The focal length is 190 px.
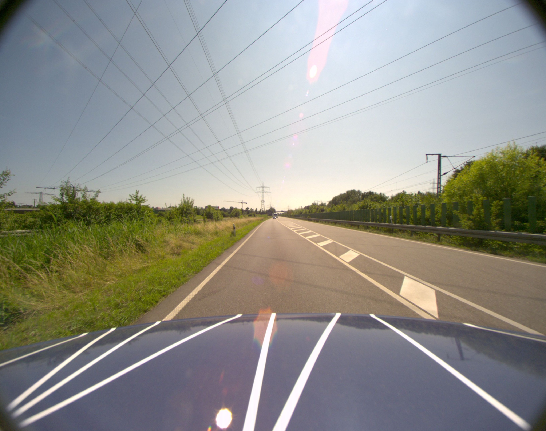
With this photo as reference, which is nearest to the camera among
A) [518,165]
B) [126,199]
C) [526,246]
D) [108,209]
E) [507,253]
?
[526,246]

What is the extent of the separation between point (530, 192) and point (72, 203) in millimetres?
26168

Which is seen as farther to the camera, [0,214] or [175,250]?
[0,214]

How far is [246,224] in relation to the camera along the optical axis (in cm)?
3321

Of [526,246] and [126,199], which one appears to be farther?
[126,199]

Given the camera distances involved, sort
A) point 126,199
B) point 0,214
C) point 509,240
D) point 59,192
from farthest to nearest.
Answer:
point 126,199 → point 59,192 → point 0,214 → point 509,240

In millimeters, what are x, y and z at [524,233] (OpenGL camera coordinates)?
(10026, -652, -7684)

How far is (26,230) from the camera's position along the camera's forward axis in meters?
11.2

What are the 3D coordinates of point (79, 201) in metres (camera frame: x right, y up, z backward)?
(-13.59, 1.10, -13.42)

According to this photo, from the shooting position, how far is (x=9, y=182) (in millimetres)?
9879

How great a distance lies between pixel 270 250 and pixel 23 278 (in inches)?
286

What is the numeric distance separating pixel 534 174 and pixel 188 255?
1668cm

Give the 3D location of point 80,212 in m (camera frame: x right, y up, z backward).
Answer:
(-13.76, 0.35, -13.64)

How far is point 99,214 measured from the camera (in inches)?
587

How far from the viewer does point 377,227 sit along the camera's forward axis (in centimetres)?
1524

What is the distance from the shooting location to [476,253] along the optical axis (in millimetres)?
7235

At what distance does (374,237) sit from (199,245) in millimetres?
11038

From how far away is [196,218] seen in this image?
32647 millimetres

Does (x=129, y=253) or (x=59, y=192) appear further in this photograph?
(x=59, y=192)

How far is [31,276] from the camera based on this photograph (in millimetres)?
4431

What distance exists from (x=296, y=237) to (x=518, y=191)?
11.3 metres

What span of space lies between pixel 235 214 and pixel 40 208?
5745cm

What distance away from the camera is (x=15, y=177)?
33.3 ft
